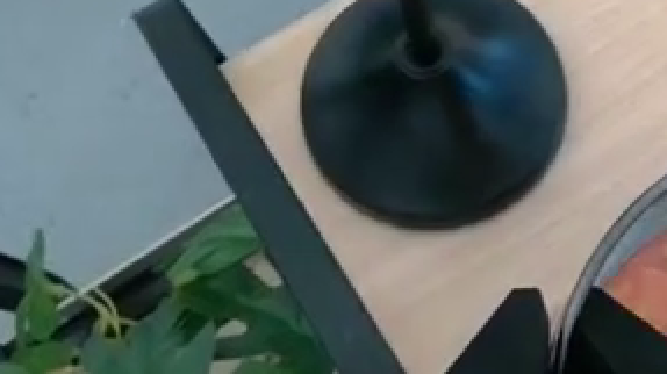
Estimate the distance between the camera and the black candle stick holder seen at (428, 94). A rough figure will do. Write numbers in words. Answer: Eighteen centimetres.
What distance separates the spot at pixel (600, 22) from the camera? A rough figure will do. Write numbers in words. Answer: Nineteen centimetres.
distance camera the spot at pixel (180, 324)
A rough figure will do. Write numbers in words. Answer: Twenty-three centimetres.
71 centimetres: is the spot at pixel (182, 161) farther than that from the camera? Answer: Yes.
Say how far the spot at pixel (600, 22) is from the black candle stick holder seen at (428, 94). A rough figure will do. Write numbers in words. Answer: Six centimetres.
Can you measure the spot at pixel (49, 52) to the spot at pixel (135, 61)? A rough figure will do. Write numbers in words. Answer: Seventeen centimetres.
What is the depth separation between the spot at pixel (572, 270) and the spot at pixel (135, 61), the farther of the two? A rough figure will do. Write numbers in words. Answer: One hundred twenty-four centimetres.
